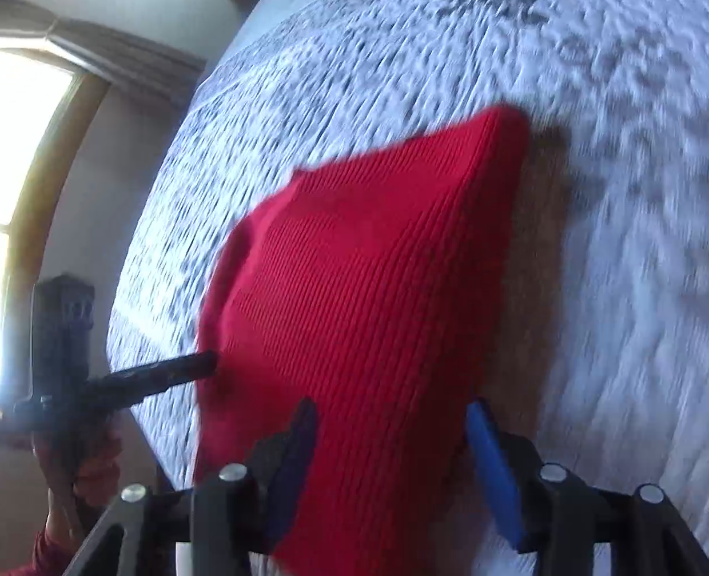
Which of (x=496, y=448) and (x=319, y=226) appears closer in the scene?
(x=496, y=448)

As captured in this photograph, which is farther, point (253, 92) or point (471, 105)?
point (253, 92)

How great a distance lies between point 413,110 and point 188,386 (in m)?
0.351

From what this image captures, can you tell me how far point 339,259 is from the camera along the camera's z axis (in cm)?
17.0

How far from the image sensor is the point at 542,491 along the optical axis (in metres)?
0.062

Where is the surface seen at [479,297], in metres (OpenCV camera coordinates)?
(0.051, 0.003, 0.138)

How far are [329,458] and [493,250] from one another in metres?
0.115

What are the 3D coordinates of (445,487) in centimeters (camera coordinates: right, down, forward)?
(4.0, 9.1, 13.8)

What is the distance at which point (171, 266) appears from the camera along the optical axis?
1.565ft

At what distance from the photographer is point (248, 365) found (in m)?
0.206

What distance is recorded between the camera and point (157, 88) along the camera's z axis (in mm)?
1043

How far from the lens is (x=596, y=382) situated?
110 millimetres

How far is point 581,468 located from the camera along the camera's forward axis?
10.4cm

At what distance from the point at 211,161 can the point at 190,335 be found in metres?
0.301

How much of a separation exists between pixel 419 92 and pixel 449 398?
23.7cm

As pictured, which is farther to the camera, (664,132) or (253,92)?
(253,92)

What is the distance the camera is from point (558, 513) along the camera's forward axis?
0.171ft
